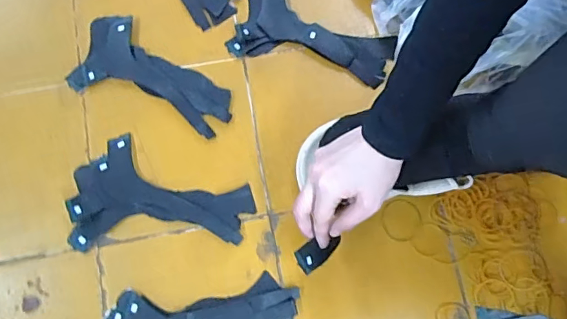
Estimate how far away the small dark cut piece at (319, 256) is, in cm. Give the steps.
Edge pixels: (299, 267), (340, 236)
True size ~ 5.2 cm
Size in pixels = sqrt((340 - 299)**2 + (267 - 236)**2) = 51 px
Focal length ~ 460 px
Depth = focal length * true size / size in pixels = 460 * 5.2 / 51 = 46.9 cm
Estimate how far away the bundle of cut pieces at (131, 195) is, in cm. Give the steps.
Edge pixels: (65, 202), (252, 192)
True size ~ 21.5 cm
Size in pixels = sqrt((252 - 65)**2 + (202 - 192)**2) = 187 px
Depth = focal length * true size / size in pixels = 460 * 21.5 / 187 = 52.9 cm
